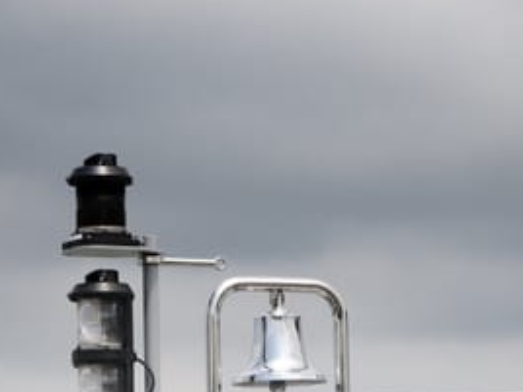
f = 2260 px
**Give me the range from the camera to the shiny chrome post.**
About 481 cm.

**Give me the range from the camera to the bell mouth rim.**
About 480 cm.

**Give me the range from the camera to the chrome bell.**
About 482 cm.

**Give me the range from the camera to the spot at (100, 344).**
About 512 cm.

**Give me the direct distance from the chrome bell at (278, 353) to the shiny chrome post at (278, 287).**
About 14 cm.

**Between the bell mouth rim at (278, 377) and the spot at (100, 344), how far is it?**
About 51 cm.

